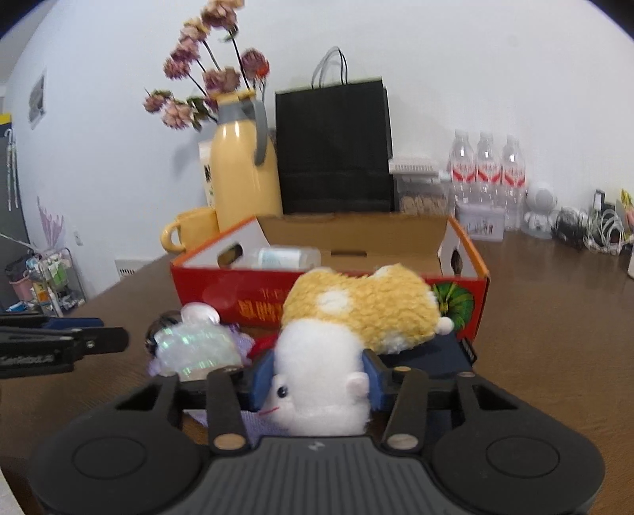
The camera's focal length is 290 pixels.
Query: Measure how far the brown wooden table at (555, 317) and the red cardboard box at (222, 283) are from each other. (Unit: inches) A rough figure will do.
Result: Straight line: 15 inches.
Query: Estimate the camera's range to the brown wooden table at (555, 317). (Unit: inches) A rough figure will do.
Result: Roughly 11 inches.
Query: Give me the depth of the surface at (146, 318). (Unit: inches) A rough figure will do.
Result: 14 inches, roughly.
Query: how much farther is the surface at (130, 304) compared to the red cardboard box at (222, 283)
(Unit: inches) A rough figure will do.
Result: Roughly 4 inches farther from the camera.
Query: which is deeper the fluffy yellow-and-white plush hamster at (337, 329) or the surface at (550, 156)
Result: The surface at (550, 156) is deeper.
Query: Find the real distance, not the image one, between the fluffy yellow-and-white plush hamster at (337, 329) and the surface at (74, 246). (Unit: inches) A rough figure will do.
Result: Just about 73 inches.
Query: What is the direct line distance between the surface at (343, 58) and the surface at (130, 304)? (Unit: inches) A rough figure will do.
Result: My estimate is 27 inches.
